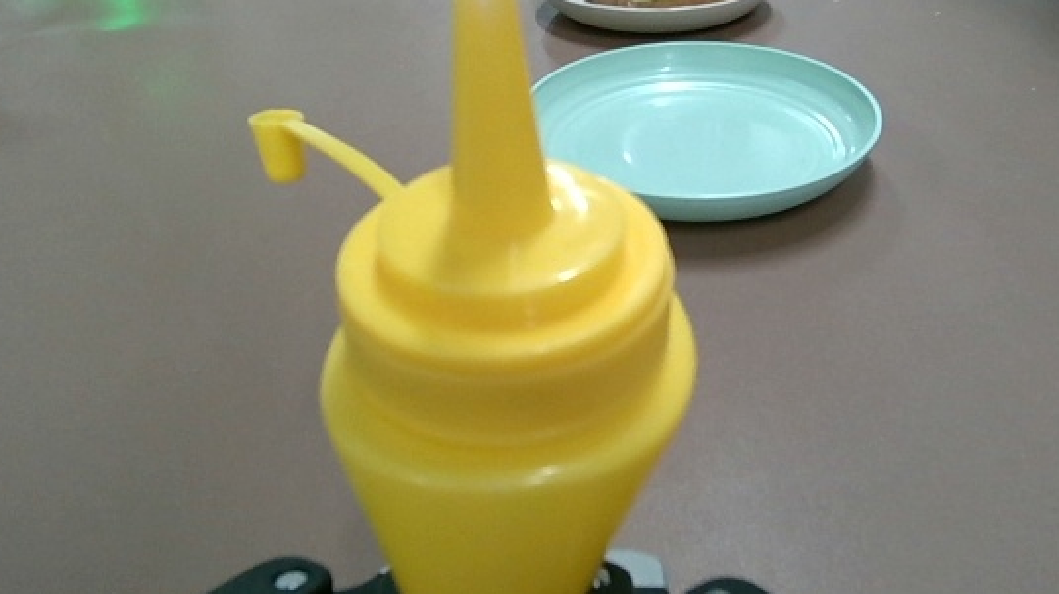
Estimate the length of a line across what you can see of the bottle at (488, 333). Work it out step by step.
Real size ~ 4.2 cm
Opposite edges: (322, 404), (671, 256)
Size in the image = sqrt((671 - 322)**2 + (404 - 256)**2) = 379 px
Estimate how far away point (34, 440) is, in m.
0.274
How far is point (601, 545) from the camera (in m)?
0.090
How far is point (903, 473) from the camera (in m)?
0.249
